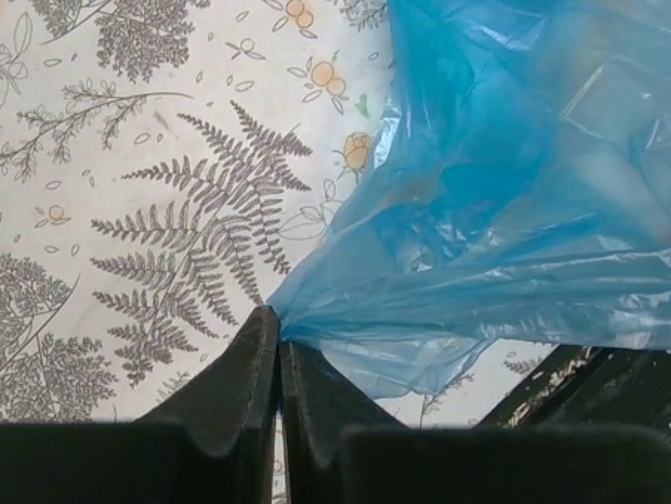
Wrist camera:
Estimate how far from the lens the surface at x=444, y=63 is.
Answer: 303 millimetres
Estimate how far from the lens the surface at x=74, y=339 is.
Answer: 296 millimetres
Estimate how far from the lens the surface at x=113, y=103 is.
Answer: 291 millimetres
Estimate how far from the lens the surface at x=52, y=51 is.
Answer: 285 millimetres
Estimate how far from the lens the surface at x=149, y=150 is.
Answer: 295 millimetres
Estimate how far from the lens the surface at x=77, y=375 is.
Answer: 298 millimetres
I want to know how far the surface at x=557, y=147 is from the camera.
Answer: 313 millimetres
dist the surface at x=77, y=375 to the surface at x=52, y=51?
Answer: 169 millimetres
